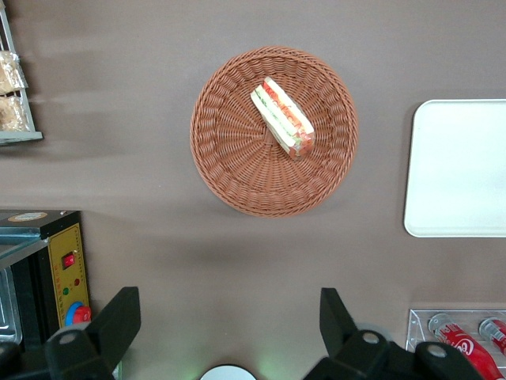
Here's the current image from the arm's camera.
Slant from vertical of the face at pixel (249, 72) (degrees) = 33
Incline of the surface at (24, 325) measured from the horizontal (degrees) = 1
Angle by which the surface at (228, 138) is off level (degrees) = 1
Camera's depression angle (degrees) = 79
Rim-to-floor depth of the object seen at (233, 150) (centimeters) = 4.3
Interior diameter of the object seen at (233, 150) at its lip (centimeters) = 27.5
